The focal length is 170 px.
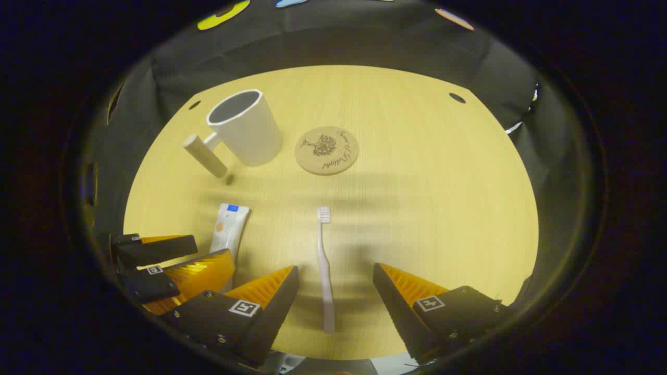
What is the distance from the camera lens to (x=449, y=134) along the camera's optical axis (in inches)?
10.03

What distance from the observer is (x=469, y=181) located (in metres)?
0.213

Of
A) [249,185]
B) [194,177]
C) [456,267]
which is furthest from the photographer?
[194,177]

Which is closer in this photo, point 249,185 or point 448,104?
point 249,185

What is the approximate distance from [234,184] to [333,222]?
0.174m

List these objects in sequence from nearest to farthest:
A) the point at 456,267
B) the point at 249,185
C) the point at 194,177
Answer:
the point at 456,267 → the point at 249,185 → the point at 194,177

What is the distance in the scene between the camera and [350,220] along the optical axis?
0.714ft

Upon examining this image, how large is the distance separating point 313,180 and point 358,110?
219 millimetres

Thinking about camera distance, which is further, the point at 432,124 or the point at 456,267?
the point at 432,124

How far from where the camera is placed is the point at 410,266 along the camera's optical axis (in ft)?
0.610

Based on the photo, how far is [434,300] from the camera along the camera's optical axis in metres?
0.067

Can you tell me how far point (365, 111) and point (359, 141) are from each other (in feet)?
0.346

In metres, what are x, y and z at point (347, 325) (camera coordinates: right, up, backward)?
(0.023, -0.173, -0.163)

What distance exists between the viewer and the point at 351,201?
0.229 m

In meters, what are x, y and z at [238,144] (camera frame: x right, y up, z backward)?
(-0.117, 0.088, -0.188)

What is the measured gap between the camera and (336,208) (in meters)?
0.224

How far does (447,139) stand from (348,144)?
0.656ft

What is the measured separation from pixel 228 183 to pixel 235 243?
0.390 feet

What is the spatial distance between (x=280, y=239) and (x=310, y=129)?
0.205 metres

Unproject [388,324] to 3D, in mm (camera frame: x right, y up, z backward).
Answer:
(76, -173, -154)

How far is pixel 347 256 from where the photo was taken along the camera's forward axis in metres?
0.198

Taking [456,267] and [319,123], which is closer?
[456,267]

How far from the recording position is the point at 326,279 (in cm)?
18.1
